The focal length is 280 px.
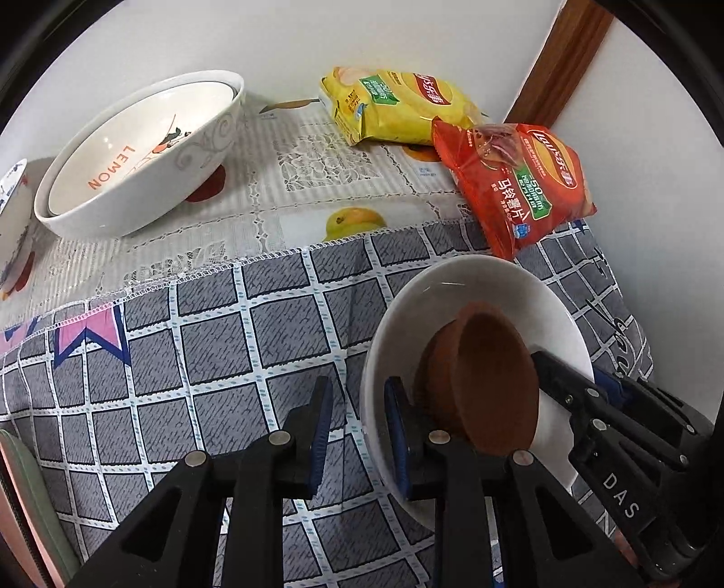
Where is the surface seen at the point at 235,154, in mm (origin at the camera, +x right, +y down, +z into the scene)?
(-107, -140, 198)

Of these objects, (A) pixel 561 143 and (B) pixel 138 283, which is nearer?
(B) pixel 138 283

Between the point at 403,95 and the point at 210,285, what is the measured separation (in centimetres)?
22.6

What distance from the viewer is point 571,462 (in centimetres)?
8.3

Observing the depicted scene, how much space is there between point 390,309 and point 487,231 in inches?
4.59

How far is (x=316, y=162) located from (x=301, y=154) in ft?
0.058

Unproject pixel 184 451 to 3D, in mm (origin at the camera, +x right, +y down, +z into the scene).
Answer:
(-91, 73, 113)

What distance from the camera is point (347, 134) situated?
0.209 metres

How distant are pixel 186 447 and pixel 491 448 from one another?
5.87 inches

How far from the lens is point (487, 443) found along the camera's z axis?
0.333 feet

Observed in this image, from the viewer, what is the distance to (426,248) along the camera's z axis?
0.577ft

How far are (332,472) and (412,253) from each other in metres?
0.137

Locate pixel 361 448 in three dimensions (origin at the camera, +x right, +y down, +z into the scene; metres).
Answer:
(0.002, 0.068, 0.130)

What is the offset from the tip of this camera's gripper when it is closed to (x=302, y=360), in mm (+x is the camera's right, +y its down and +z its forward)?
(-28, -11, 11)

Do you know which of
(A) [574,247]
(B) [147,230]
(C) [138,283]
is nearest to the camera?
(C) [138,283]

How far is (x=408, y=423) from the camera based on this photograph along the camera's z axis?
3.22 inches

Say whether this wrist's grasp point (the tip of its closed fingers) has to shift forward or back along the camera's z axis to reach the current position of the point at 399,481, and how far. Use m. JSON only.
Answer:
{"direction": "back", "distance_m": 0.059}

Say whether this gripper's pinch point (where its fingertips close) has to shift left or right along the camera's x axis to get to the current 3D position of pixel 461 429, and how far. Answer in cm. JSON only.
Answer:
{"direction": "right", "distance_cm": 3.8}

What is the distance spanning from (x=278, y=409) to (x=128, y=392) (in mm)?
94

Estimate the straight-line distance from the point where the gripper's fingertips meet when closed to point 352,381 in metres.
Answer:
0.011

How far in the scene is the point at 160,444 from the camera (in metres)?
0.111

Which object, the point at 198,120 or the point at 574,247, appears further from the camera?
the point at 574,247

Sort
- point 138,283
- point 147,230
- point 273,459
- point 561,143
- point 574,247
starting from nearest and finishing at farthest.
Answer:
point 273,459 → point 138,283 → point 147,230 → point 561,143 → point 574,247

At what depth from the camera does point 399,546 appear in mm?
107

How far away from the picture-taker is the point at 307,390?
136mm

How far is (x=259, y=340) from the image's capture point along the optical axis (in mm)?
140

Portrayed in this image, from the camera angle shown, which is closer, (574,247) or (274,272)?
(274,272)
